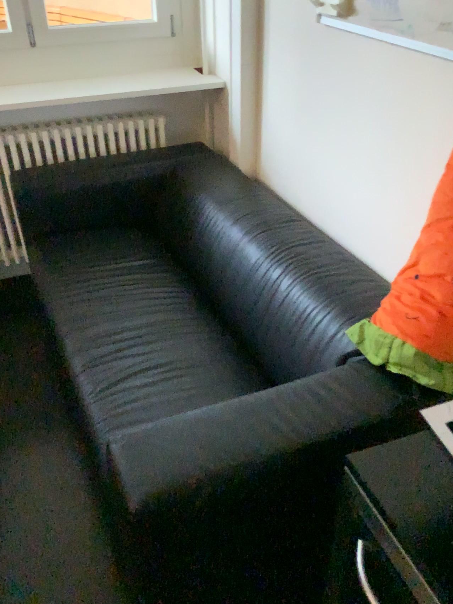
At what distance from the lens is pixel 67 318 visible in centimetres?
182

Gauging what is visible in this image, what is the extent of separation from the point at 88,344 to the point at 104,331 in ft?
0.24

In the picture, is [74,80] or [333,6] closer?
[333,6]

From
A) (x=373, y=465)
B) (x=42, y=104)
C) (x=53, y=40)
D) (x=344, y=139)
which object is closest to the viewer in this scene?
(x=373, y=465)

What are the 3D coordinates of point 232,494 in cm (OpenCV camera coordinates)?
(1, 36, 105)

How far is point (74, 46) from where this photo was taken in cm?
249

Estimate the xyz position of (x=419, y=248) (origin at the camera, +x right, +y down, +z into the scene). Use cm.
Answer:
(43, -12, 126)

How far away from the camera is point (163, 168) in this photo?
2392mm

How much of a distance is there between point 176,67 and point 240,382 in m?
1.71

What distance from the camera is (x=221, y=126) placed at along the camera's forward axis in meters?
2.68

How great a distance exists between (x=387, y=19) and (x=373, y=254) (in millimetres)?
607

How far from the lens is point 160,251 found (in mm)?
2261

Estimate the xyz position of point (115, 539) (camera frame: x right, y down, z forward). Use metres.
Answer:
(-0.28, 0.60, 1.43)

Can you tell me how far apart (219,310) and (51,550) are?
0.88m

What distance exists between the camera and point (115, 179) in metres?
2.33

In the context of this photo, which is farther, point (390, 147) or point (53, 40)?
point (53, 40)

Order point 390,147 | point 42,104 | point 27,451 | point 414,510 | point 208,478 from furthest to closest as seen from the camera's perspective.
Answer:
point 42,104, point 27,451, point 390,147, point 208,478, point 414,510

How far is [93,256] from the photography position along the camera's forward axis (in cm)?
217

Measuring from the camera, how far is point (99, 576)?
1.53 metres

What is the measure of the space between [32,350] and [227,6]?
5.10 ft

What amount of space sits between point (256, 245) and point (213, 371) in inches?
17.1

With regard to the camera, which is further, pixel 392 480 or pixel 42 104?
pixel 42 104

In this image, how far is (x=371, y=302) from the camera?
1479 mm
